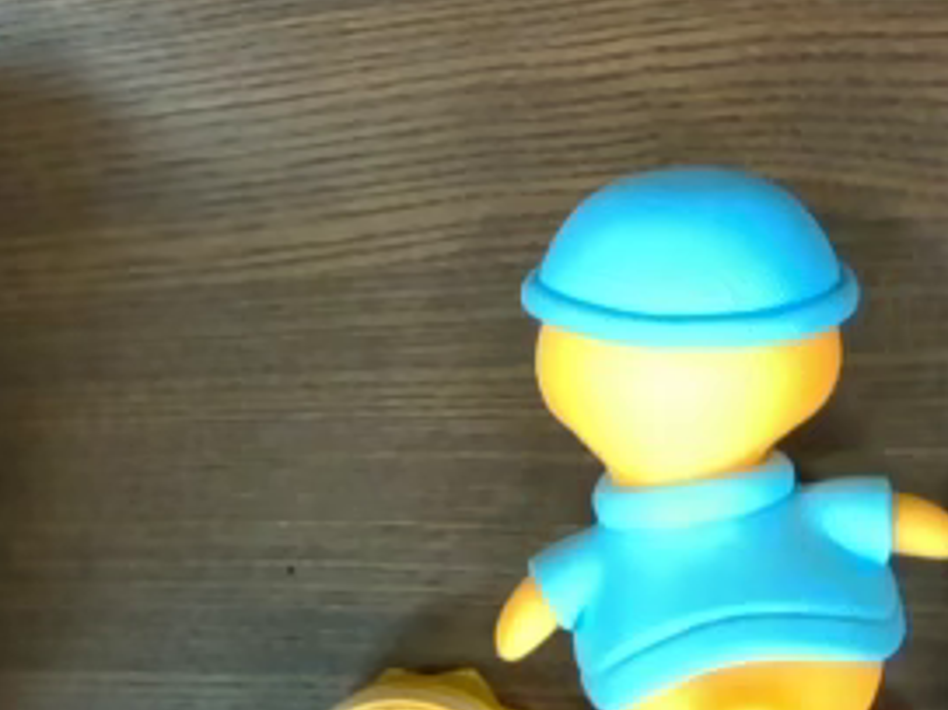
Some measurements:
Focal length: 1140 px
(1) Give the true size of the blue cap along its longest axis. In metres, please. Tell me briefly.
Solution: At its longest, the blue cap measures roughly 0.045 m.
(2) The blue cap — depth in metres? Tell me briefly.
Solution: The distance between the lens and the blue cap is 0.172 m.
